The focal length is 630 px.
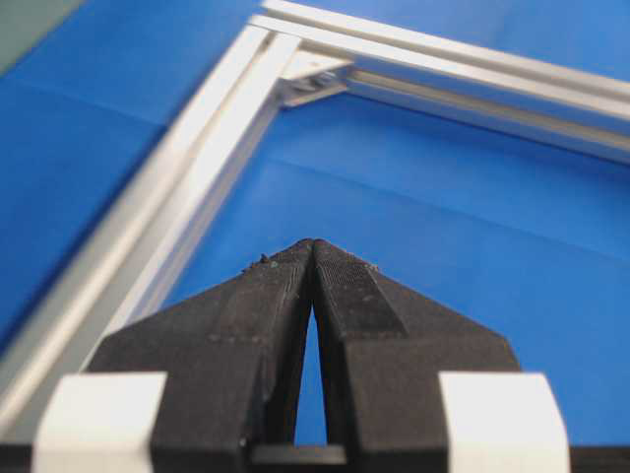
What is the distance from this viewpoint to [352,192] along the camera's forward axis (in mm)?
295

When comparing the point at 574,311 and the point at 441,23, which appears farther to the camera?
the point at 441,23

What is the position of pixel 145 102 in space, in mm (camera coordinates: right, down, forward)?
(-83, -68, 328)

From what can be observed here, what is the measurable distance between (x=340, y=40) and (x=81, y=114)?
0.137m

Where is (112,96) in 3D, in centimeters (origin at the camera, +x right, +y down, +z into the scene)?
(-10.1, -7.2, 33.0)

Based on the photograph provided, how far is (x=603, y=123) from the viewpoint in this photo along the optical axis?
0.316 metres

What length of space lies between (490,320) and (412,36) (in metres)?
0.153

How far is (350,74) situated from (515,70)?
83 mm

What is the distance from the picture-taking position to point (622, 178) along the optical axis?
1.050ft

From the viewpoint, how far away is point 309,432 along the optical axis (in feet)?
0.717

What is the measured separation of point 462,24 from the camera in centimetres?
39.4

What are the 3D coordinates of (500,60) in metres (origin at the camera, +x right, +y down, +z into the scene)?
(0.100, -0.087, 0.318)

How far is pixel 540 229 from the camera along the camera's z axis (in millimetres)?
292

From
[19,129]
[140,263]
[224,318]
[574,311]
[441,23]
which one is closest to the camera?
[224,318]

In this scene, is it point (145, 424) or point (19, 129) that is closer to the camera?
point (145, 424)

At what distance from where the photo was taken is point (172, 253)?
22.7 centimetres

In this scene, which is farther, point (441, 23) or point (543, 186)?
point (441, 23)

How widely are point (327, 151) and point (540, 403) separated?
254 mm

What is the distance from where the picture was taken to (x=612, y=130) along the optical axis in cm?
31.9

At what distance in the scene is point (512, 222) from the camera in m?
0.292

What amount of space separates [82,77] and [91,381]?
0.305m

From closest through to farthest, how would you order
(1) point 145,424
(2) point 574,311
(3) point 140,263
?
(1) point 145,424 → (3) point 140,263 → (2) point 574,311
